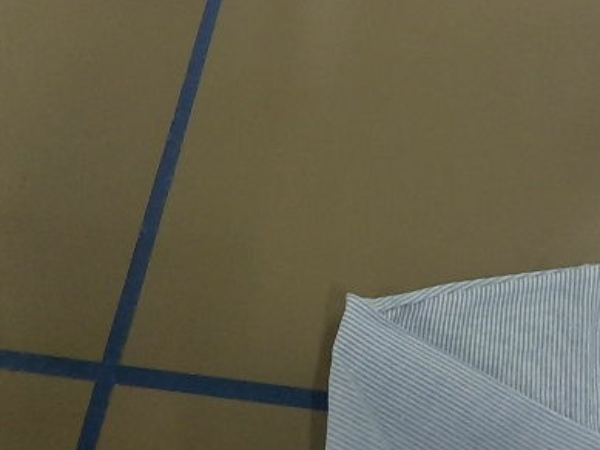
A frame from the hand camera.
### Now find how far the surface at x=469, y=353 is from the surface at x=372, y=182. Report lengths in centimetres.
approx 11.5 centimetres

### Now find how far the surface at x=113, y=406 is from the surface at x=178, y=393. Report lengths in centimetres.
approx 3.2 centimetres

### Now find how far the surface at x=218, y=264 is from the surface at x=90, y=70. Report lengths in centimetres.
approx 16.0 centimetres

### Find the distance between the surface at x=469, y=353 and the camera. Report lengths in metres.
Approximately 0.369 metres.

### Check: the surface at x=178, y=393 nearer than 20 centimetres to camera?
No.

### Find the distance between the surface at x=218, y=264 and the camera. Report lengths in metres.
The depth is 0.405 metres.

